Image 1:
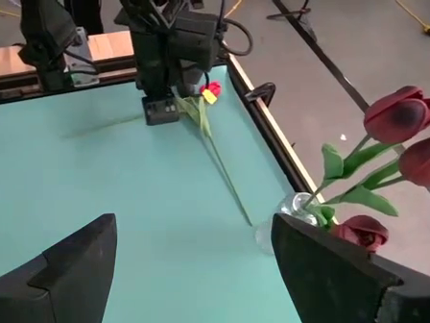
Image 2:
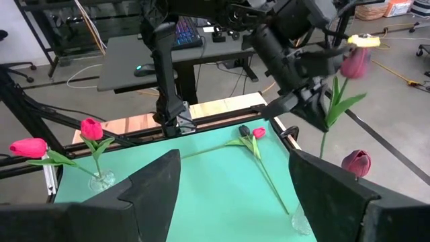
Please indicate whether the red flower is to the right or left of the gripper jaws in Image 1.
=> right
